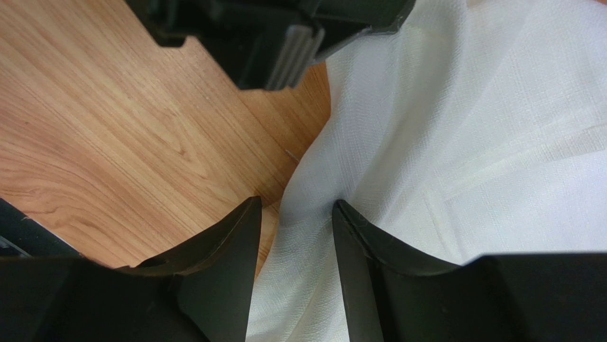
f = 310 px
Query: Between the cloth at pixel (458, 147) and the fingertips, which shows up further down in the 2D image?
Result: In the 2D image, the fingertips appear further down.
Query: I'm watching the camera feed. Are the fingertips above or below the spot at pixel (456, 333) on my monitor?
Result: The fingertips appear above the spot at pixel (456, 333) in the photo.
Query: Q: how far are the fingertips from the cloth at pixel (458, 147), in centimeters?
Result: The cloth at pixel (458, 147) is 8.2 centimetres away.
